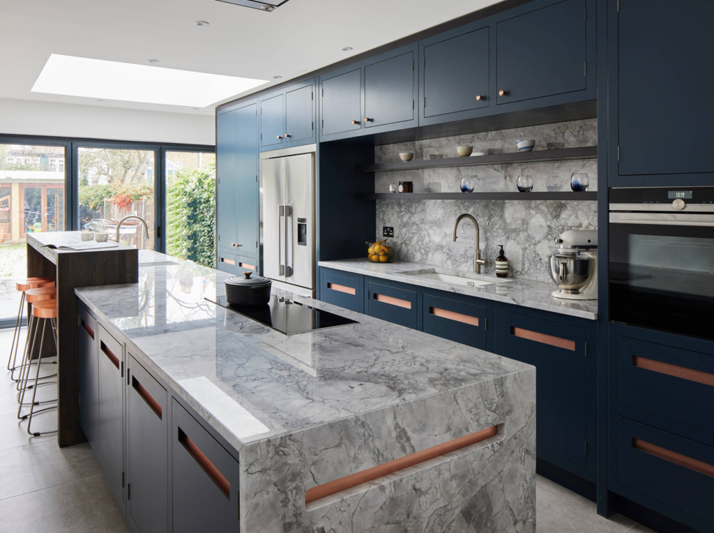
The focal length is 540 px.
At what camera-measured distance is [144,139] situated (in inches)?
265

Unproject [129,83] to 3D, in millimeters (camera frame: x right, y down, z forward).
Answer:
(-2438, -1960, 5738)

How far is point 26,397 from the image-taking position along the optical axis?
157 inches

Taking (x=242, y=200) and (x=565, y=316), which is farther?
(x=242, y=200)

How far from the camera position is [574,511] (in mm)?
2568

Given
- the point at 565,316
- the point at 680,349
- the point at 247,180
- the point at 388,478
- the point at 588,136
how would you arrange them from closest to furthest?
1. the point at 388,478
2. the point at 680,349
3. the point at 565,316
4. the point at 588,136
5. the point at 247,180

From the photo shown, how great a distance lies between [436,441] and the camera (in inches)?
56.3

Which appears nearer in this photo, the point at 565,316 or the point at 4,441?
the point at 565,316

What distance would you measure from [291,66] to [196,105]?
7.33ft

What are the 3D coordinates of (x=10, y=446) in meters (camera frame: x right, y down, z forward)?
(-2.05, 1.07, 3.17)

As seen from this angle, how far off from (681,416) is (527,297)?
918 mm

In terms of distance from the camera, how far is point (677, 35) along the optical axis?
84.7 inches

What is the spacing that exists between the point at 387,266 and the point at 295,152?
145cm

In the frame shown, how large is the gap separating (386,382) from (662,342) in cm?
142

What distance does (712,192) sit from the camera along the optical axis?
2.07 metres

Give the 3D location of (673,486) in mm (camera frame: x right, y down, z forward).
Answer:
(1339, 929, 2264)

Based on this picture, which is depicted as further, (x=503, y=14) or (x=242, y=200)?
(x=242, y=200)

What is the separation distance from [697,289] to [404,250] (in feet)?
8.90

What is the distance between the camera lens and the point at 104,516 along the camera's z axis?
97.4 inches

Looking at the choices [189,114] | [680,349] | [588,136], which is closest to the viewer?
[680,349]

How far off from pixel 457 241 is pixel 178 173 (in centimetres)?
453

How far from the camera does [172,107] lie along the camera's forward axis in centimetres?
636

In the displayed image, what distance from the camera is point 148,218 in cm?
708
